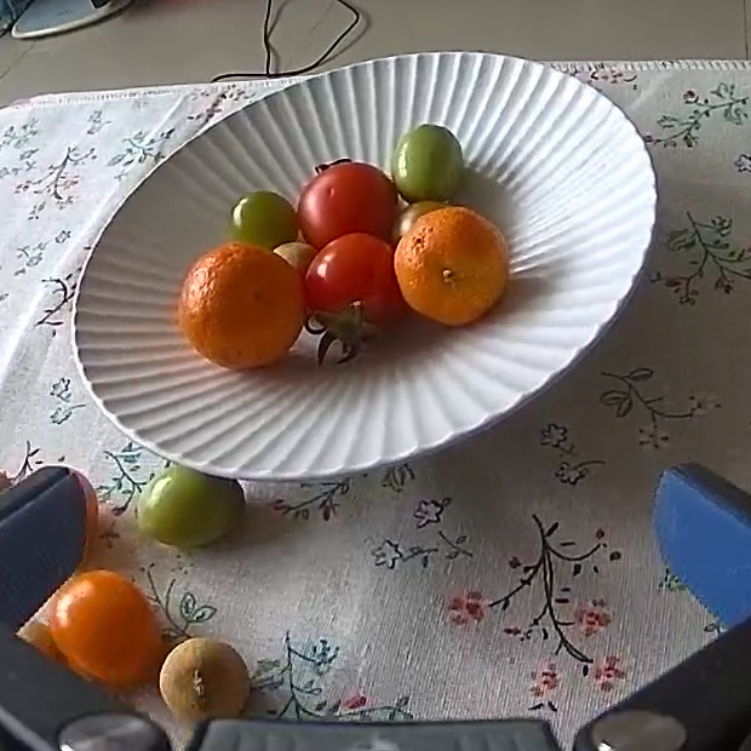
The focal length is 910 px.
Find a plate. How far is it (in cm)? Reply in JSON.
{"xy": [556, 166], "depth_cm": 31.7}
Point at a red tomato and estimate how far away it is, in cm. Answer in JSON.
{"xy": [348, 199], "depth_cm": 32.2}
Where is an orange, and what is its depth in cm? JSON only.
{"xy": [448, 264], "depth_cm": 27.6}
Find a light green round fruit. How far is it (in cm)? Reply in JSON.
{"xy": [185, 504], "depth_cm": 26.3}
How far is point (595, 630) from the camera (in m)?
0.224
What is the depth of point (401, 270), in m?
0.284
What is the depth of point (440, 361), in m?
0.279
